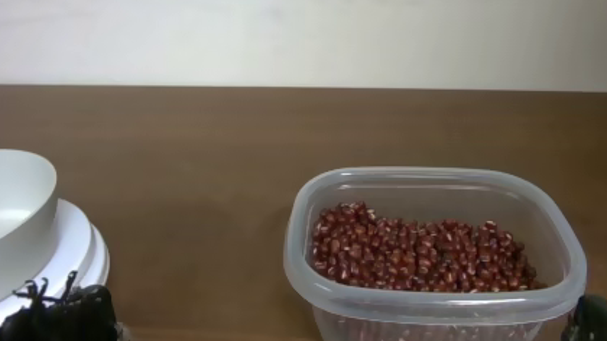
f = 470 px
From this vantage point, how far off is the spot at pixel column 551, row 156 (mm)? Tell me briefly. I'd say 462 mm.
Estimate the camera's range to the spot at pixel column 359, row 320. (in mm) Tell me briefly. Approximately 244 mm.
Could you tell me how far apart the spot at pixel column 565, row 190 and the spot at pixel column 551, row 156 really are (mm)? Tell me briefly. Around 60 mm.
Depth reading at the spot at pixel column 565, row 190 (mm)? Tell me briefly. 412 mm, roughly.
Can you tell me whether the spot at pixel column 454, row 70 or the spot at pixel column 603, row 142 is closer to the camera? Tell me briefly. The spot at pixel column 603, row 142 is nearer.
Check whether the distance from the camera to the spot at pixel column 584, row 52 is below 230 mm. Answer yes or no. no
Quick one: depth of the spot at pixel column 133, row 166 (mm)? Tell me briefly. Its depth is about 475 mm.
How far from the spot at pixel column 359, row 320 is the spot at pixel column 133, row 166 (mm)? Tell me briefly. Somewhere around 312 mm.
